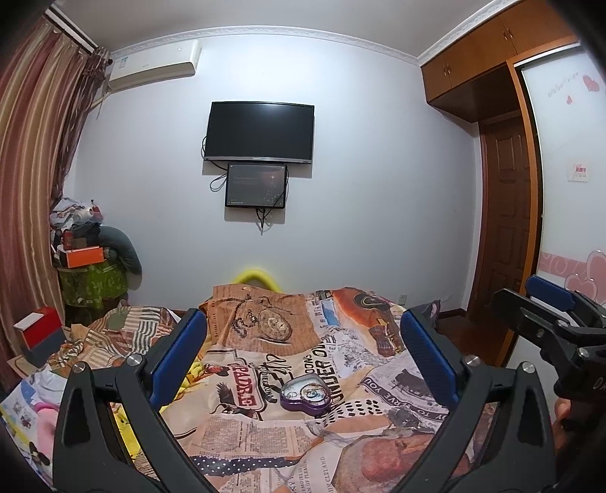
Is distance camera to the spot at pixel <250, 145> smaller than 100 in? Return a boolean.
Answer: true
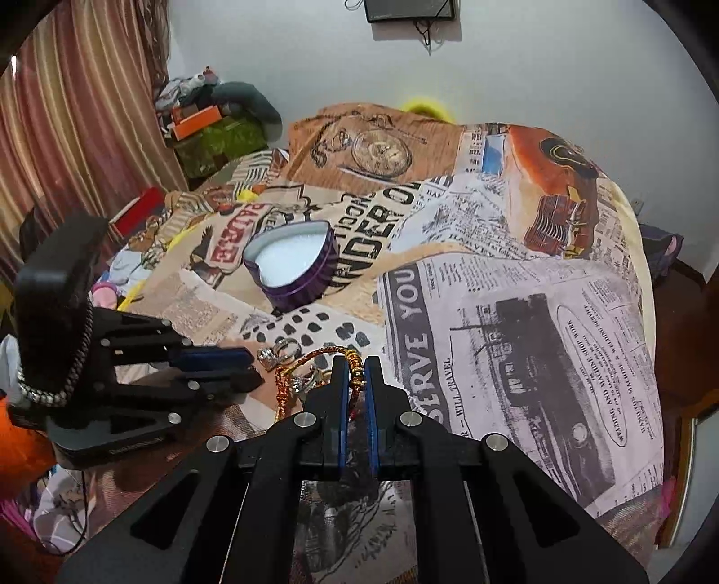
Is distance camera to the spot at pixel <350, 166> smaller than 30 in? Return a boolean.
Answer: true
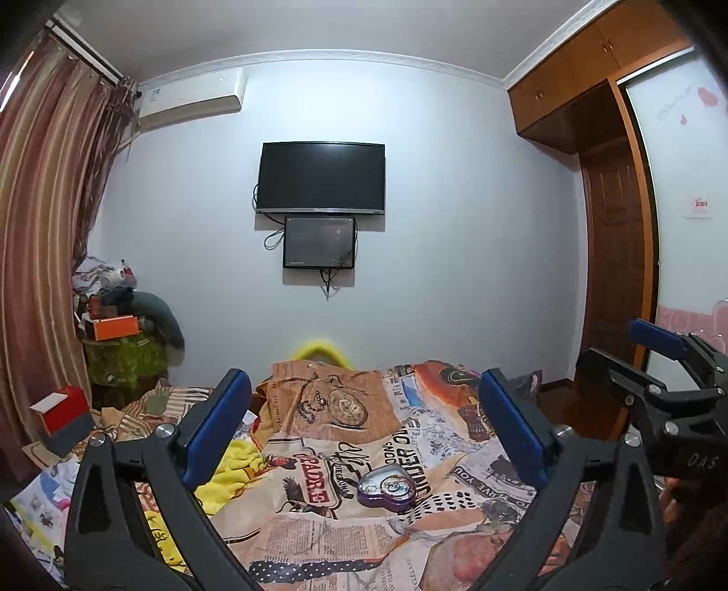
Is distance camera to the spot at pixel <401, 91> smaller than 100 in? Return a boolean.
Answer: true
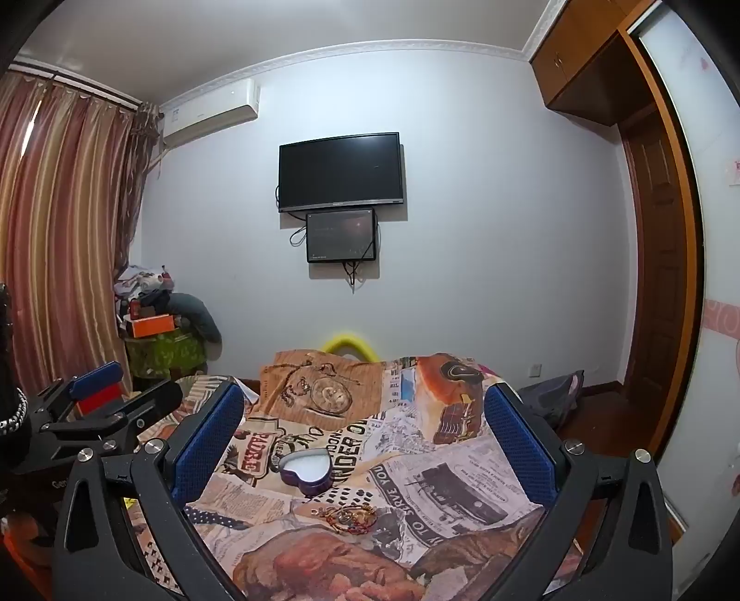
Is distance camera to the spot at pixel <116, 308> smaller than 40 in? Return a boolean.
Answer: false
